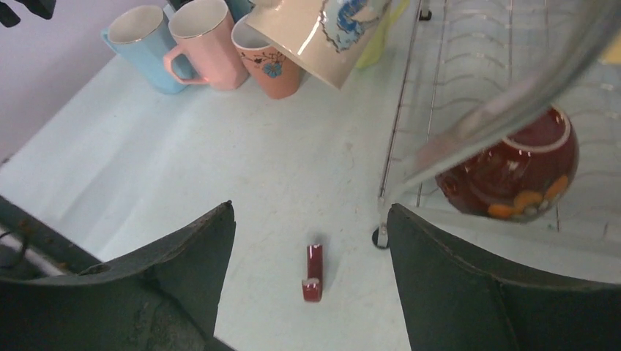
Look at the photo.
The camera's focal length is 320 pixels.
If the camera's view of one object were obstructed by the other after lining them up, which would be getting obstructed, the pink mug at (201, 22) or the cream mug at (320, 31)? the pink mug
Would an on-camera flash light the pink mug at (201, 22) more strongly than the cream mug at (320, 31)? no
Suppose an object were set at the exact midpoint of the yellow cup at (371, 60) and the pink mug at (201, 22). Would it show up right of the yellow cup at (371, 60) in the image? no
